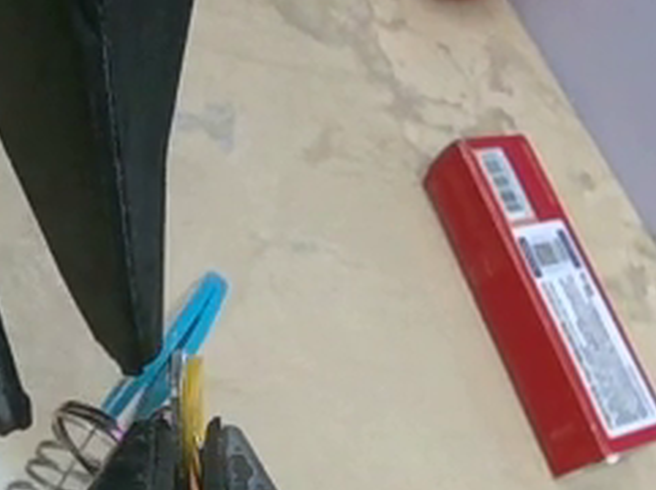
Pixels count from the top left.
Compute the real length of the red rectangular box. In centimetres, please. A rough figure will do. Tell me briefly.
Roughly 18 centimeters at its longest.

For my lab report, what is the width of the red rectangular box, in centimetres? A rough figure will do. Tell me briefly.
Best guess: 6 centimeters.

